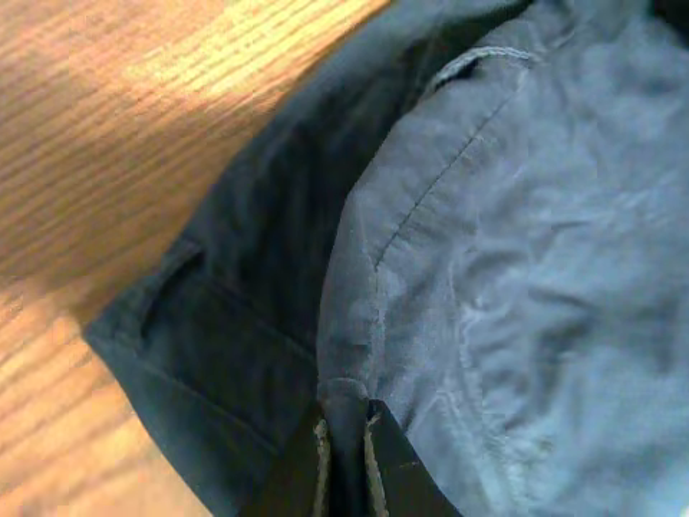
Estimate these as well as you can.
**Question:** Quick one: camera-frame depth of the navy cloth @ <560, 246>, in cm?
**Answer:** 22.6 centimetres.

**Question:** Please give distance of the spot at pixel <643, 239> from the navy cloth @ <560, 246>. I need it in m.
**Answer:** 0.045 metres.

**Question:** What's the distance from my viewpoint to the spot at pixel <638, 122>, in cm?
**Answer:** 23.4 centimetres.

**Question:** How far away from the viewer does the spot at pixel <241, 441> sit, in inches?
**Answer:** 7.7 inches.

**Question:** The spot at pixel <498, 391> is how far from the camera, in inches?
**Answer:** 8.4 inches.

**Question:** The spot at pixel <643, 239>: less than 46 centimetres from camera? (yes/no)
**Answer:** Yes.

